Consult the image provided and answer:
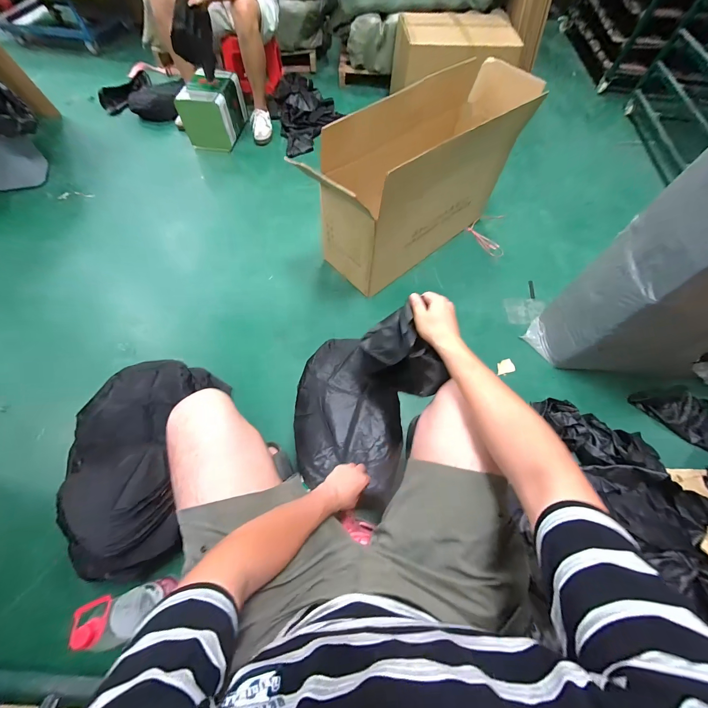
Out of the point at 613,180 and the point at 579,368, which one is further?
the point at 613,180

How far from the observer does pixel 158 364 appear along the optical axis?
902 millimetres

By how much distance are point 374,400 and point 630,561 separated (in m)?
0.576

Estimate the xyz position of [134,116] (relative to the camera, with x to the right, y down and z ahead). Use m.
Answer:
(-1.354, -1.464, 1.839)

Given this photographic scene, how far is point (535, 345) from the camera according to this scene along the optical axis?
3.805 feet

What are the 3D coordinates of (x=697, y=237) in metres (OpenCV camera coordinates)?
(0.743, -0.253, 0.644)

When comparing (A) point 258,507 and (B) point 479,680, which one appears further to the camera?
(A) point 258,507

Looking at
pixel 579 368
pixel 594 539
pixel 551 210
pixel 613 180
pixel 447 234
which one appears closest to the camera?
pixel 594 539

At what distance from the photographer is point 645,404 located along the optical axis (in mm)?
1062

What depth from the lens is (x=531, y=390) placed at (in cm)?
109.7

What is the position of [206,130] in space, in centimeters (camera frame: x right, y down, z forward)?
(-80.1, -121.8, 161.9)

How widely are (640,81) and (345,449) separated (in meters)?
2.700

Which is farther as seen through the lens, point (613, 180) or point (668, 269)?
point (613, 180)

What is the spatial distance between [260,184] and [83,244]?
956mm

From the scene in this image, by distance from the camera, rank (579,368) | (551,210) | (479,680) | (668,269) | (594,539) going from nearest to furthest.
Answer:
(479,680)
(594,539)
(668,269)
(579,368)
(551,210)

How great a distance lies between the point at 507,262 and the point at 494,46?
1098 millimetres

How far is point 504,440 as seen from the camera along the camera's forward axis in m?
0.438

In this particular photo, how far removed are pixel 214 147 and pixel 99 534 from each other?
191.8 cm

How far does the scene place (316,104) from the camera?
1.812 m

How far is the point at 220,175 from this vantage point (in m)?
1.702

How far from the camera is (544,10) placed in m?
1.542

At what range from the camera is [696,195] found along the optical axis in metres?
0.656

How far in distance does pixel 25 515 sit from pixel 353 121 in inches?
71.37
